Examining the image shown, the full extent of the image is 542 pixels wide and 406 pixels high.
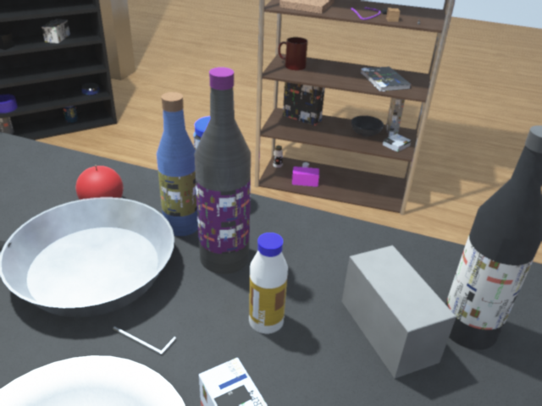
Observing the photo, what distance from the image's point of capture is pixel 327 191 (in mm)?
2288

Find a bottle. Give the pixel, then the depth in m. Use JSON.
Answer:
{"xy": [223, 182], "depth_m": 0.682}

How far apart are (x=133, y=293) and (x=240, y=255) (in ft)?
0.543

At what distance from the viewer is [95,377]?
608 millimetres

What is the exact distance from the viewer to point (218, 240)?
74.1 cm

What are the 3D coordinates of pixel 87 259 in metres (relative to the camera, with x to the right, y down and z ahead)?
(-0.277, 0.085, 0.787)

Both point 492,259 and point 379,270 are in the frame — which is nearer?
point 492,259

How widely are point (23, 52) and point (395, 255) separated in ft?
7.215

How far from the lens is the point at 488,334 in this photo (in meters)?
0.665

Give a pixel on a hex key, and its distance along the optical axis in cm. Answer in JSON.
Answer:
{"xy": [144, 343], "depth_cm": 66.4}

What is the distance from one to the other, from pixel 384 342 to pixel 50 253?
1.672ft

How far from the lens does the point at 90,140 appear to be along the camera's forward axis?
258.2cm

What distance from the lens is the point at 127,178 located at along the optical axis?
977mm

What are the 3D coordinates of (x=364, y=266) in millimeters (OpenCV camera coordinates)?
(122, 82, 676)

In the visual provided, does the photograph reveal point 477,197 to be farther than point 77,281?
Yes

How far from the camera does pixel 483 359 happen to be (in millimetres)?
670

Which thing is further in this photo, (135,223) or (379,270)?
(135,223)

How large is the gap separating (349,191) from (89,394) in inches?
71.08

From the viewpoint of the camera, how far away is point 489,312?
64.1 centimetres
